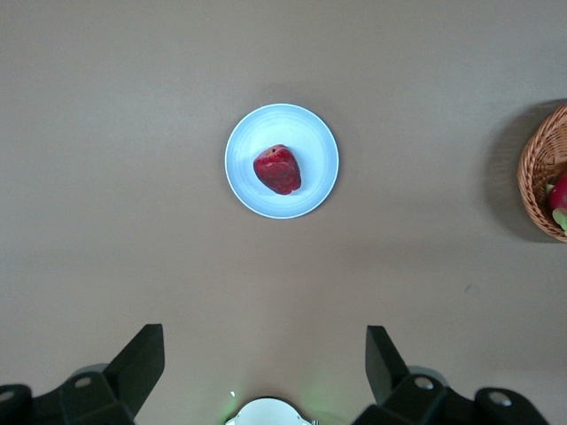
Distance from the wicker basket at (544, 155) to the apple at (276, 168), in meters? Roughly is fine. The distance is about 0.44 m.
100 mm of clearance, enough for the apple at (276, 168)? yes
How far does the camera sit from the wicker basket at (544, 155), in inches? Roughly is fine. Maybe 22 in.
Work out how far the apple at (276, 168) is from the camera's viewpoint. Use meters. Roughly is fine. About 0.55 m from the camera.
